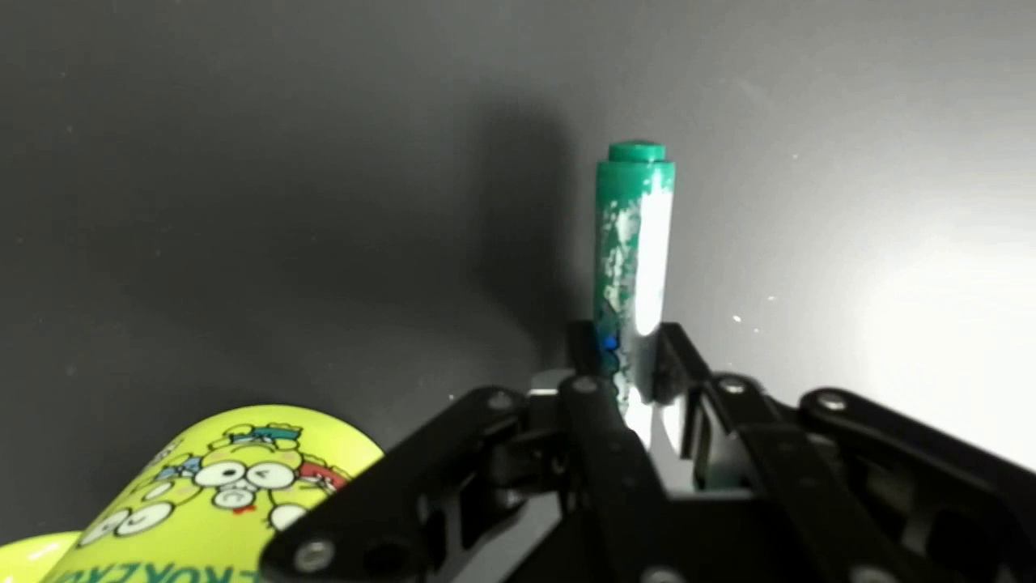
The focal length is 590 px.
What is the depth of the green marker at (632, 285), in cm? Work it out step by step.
Physical size ≈ 1.8 cm
Edges: (594, 282), (664, 288)
Apparent size = √((664 - 594)² + (288 - 282)²) = 70 px
Distance from the camera = focal length · physical size / apparent size = 590 · 1.8 / 70 = 15.2 cm
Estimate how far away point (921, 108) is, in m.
0.181
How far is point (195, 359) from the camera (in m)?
0.174
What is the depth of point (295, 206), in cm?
16.6
